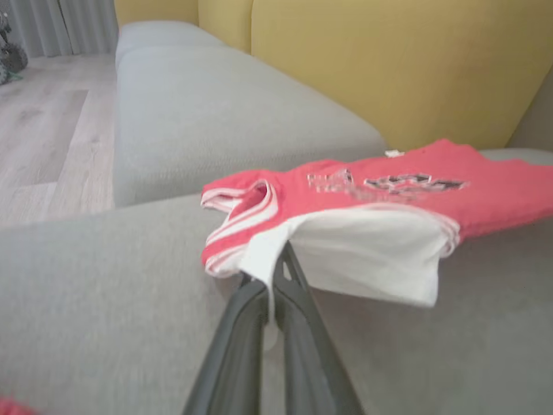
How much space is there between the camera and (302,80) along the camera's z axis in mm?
1011

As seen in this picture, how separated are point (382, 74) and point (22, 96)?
84.47 inches

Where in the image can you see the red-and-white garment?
(390, 190)

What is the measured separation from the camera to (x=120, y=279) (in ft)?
0.75

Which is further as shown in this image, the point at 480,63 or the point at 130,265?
the point at 480,63

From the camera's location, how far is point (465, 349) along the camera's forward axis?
19.4 cm

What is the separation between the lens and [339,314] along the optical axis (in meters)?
0.21

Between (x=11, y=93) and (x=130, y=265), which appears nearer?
(x=130, y=265)

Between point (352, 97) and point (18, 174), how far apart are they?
1.21 metres

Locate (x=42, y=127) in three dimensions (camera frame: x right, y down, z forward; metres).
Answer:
(-1.171, -0.405, 1.360)

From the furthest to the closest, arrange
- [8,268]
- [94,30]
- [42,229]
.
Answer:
[94,30] → [42,229] → [8,268]

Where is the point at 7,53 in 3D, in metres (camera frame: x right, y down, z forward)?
(-2.049, -1.181, 2.030)

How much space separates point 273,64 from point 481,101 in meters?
0.84

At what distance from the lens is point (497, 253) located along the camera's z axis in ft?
0.90

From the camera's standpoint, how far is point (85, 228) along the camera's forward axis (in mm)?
283

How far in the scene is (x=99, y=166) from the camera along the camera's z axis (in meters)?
1.10

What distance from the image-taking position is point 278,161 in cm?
52.7

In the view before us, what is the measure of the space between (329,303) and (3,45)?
3.06 meters

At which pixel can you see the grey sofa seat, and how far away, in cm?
[74, 288], 21.9 cm
